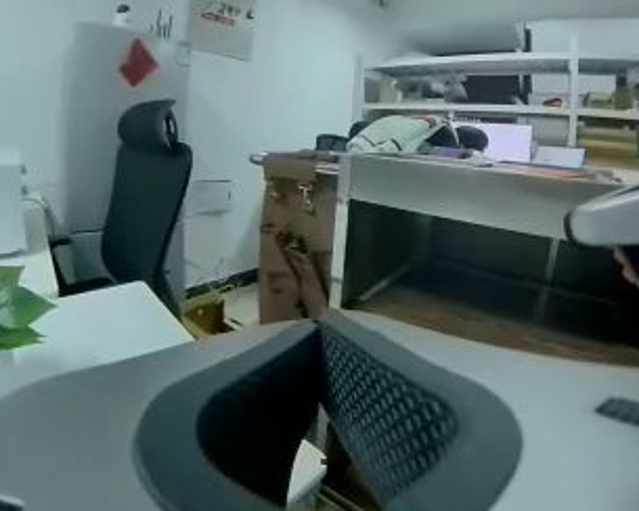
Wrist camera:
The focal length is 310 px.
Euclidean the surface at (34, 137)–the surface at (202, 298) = 1.16 m
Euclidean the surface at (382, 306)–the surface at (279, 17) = 2.06 m
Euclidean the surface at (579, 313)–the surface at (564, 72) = 2.61 m
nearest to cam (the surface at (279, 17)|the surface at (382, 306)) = the surface at (382, 306)
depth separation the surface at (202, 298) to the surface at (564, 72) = 0.35 m
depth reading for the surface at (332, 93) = 2.53 m
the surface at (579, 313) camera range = 0.61 m
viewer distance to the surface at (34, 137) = 1.12 m
